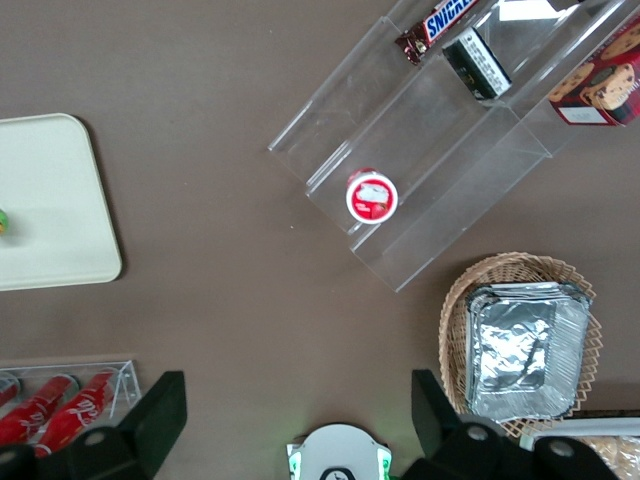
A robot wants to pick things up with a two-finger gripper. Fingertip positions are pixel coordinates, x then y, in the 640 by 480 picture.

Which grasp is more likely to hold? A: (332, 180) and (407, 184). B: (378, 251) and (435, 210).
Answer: A

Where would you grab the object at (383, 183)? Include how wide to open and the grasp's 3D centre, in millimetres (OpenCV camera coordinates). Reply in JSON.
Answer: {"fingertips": [[339, 208], [400, 180]], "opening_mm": 75, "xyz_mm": [52, -53, 441]}

